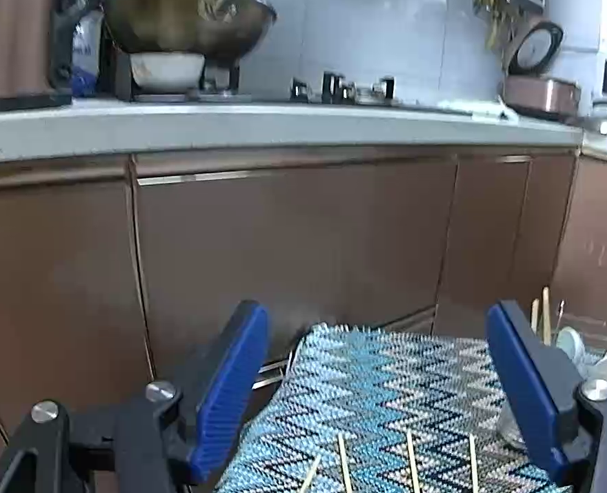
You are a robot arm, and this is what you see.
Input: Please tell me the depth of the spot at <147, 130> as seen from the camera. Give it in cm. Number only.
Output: 43.0
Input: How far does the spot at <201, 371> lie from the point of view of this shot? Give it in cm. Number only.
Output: 10.1
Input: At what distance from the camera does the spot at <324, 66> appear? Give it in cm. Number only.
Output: 114.0
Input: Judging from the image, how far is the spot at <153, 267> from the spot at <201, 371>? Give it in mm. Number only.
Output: 425
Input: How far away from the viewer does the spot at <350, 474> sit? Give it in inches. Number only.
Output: 16.0
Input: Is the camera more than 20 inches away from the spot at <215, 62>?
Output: yes
